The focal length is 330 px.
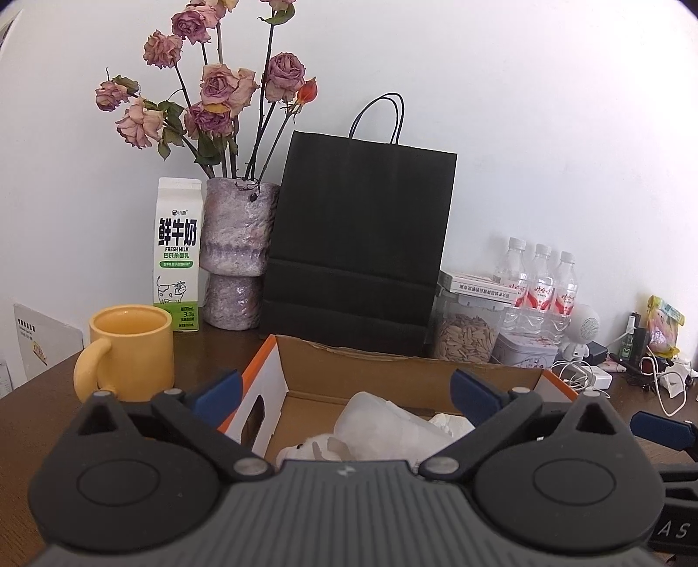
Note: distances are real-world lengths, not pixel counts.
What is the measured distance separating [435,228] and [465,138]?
226 mm

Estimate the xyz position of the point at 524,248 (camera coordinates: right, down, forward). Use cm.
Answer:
(32.8, -7.8, 53.6)

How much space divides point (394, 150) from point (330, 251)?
178 mm

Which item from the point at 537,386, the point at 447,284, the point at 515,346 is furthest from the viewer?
the point at 515,346

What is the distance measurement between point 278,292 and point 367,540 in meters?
0.462

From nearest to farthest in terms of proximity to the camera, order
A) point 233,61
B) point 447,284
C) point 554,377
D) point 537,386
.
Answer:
1. point 554,377
2. point 537,386
3. point 447,284
4. point 233,61

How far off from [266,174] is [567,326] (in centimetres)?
65.0

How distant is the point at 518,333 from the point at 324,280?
0.351 meters

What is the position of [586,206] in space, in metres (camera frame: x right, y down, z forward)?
(0.504, -0.178, 0.535)

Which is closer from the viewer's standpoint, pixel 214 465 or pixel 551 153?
pixel 214 465

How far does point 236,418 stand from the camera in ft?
0.654

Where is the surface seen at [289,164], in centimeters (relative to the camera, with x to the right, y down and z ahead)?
(-8.6, -18.8, 45.5)

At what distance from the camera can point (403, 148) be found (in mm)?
445

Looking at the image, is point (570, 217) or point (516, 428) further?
point (570, 217)

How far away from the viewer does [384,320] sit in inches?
19.00

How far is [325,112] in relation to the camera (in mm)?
529

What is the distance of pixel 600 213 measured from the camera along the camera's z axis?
53.5cm

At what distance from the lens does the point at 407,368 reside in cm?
33.6

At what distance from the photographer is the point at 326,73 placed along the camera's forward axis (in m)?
0.513

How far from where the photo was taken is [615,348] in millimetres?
572

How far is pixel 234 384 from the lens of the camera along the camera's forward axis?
0.393 feet

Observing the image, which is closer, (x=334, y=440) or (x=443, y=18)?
(x=334, y=440)

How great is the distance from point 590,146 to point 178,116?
31.86 inches
